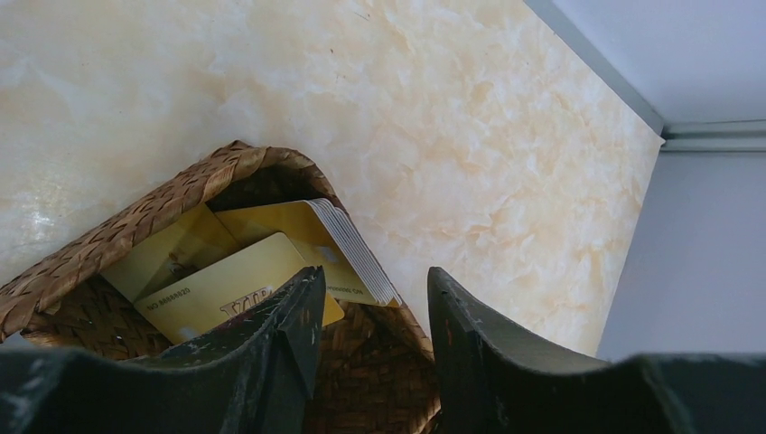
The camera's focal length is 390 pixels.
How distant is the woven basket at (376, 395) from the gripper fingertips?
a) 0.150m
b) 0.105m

b

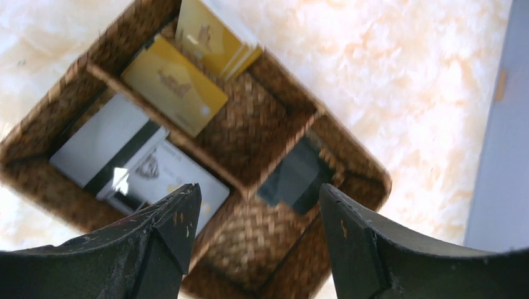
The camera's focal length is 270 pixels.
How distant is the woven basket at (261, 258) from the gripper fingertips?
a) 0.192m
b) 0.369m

a

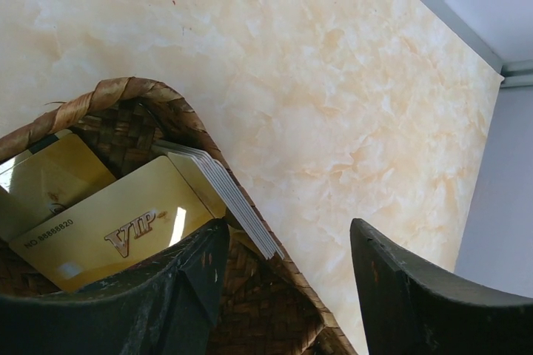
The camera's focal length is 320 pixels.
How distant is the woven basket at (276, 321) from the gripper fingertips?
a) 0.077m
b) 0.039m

a

